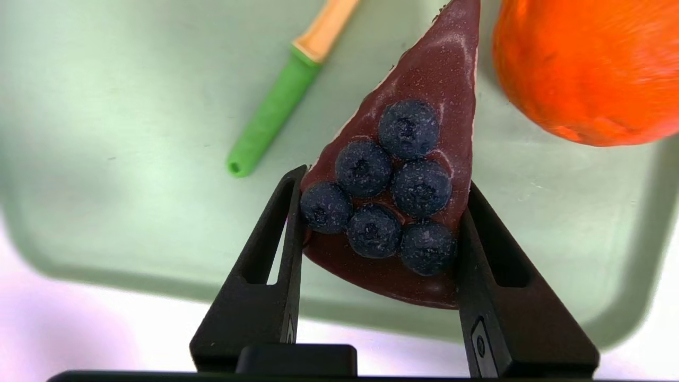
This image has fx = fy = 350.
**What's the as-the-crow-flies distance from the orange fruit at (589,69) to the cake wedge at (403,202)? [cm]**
5.9 centimetres

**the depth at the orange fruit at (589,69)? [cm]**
8.6 centimetres

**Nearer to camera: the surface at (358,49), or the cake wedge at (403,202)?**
The cake wedge at (403,202)

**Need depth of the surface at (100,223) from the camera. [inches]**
8.9 inches

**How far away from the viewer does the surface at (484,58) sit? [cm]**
15.1 centimetres

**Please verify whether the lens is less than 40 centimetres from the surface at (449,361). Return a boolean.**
True

